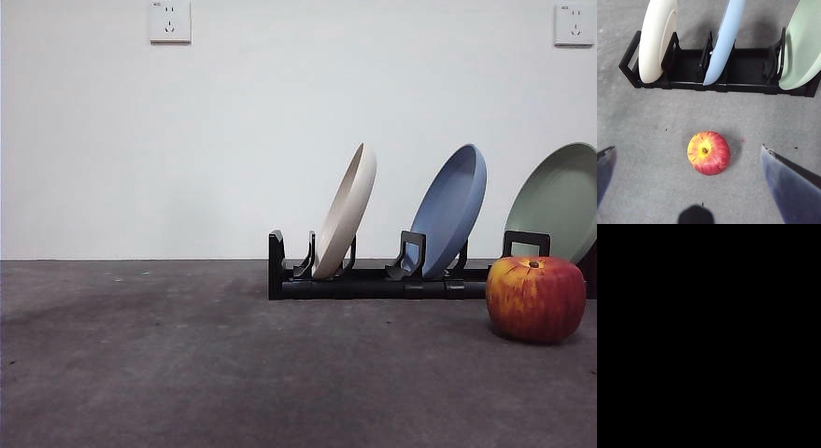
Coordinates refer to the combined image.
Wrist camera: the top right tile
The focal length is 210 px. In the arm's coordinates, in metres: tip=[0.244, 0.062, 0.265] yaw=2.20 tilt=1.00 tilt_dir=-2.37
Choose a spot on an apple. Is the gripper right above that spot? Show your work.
Apple: at (708, 152)
Where the gripper would land: (726, 218)
Offset right in the picture ≈ -0.016 m
Offset up in the picture ≈ 0.085 m
Picture right, in the arm's axes = (cos(yaw), sin(yaw)) = (cos(2.20), sin(2.20)) = (-0.589, 0.808)
Picture up, in the arm's axes = (-sin(yaw), cos(yaw)) = (-0.808, -0.589)
Move = offset right * picture right + offset up * picture up = -0.016 * (-0.589, 0.808) + 0.085 * (-0.808, -0.589) = (-0.059, -0.063) m
New position = tip + move = (0.244, 0.062) + (-0.059, -0.063) = (0.185, -0.001) m
Length of the move = sqrt((-0.059)^2 + (-0.063)^2) = 0.086 m
Lined up (within 0.02 m)? 0.086 >= 0.02, so no
